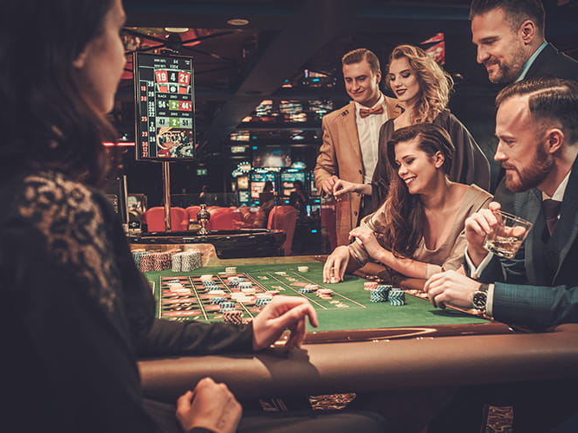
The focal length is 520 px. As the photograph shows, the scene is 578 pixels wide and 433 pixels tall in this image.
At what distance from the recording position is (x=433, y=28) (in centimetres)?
557

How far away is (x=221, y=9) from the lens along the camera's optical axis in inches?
203

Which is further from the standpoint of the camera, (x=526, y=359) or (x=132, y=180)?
(x=132, y=180)

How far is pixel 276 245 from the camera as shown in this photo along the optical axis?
4.69 meters

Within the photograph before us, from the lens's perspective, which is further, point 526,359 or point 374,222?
point 374,222

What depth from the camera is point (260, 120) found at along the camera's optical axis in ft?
43.8

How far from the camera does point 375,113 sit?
3865 mm

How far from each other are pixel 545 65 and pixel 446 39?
3.05 m

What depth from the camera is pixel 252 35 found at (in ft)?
22.1

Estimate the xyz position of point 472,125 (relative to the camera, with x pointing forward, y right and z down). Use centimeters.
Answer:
(429, 151, -75)

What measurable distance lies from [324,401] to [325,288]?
981 millimetres

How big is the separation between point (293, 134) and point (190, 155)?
440 inches

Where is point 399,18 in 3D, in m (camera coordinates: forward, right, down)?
(5.29, 1.12, -2.01)

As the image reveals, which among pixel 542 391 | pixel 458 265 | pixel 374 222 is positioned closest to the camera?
pixel 542 391

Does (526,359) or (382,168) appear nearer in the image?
(526,359)

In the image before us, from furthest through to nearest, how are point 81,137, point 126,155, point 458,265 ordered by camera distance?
point 126,155
point 458,265
point 81,137

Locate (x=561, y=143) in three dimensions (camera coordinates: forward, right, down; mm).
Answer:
(1813, 953, -256)

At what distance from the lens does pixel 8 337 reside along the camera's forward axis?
0.71 m

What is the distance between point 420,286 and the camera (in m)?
2.40

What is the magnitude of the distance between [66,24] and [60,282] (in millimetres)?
373

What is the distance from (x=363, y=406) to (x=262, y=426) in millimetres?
451

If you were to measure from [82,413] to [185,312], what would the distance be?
1.21m

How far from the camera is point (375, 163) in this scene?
3.91 meters
